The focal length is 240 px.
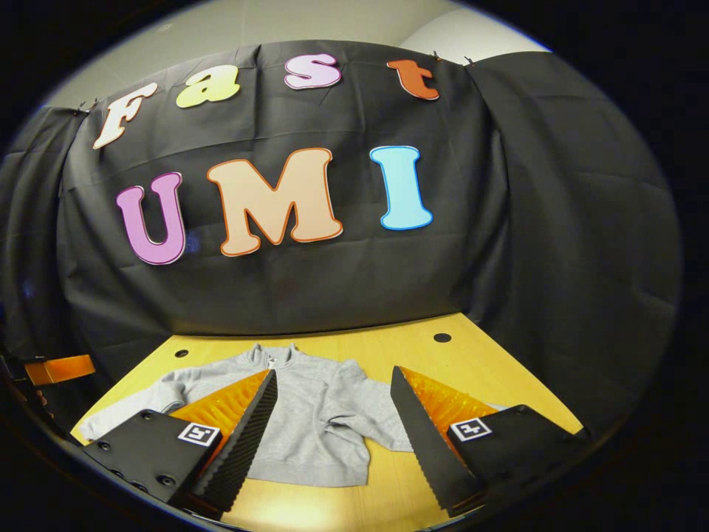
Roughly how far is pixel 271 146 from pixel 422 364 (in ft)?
2.702

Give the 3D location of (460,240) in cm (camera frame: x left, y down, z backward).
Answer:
(-36.9, -10.1, -76.5)

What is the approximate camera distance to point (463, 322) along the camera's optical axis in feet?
2.484

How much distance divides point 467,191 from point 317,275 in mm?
614

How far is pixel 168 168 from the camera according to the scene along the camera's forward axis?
1.674ft

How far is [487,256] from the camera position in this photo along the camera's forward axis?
2.657 ft

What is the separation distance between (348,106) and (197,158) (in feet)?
1.722

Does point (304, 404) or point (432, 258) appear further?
point (432, 258)

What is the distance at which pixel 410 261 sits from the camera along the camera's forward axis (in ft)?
2.470

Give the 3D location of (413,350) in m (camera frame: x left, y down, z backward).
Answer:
(-0.177, 0.274, -0.634)

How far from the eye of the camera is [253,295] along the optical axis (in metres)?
0.694

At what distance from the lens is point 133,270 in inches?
21.90

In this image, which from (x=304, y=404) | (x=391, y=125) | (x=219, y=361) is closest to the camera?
(x=304, y=404)

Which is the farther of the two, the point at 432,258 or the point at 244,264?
the point at 432,258

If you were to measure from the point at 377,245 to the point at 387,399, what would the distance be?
490 millimetres

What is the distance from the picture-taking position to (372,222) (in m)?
0.713

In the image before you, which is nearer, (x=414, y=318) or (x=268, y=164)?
(x=268, y=164)

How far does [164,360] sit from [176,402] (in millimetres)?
301

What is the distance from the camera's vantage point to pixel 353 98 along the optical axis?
62.4 cm

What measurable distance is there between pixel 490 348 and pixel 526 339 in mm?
360

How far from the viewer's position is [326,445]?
305 millimetres

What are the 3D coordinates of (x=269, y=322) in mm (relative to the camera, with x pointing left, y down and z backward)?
(278, 211, -726)

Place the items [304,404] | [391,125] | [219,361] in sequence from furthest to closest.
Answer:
[391,125] > [219,361] > [304,404]
